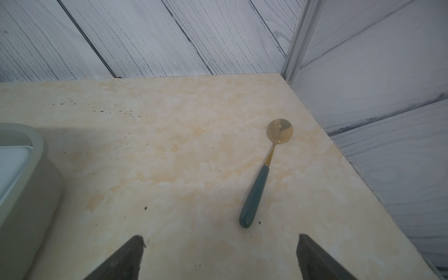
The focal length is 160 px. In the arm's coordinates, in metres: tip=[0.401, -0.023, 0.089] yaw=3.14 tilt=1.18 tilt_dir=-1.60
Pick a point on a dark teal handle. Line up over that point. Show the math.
Dark teal handle: at (254, 197)
Where the gripper would land: (217, 260)
Offset right in the picture ~ 0.042 m
Offset up in the picture ~ 0.057 m
Picture right, in the arm's axes = (cos(yaw), sin(yaw)) = (cos(3.14), sin(3.14)) = (-1.000, 0.002)
Picture up, in the arm's axes = (-sin(yaw), cos(yaw)) = (-0.002, -1.000)
Move = offset right * picture right + offset up * picture up = 0.042 * (-1.000, 0.002) + 0.057 * (-0.002, -1.000) = (-0.042, -0.057) m
Goal = tip + move = (0.401, -0.023) + (-0.042, -0.057) = (0.359, -0.080) m
Length of the move = sqrt((-0.042)**2 + (-0.057)**2) = 0.071 m
Lined up before the move (within 0.02 m)? 0.071 >= 0.02, so no
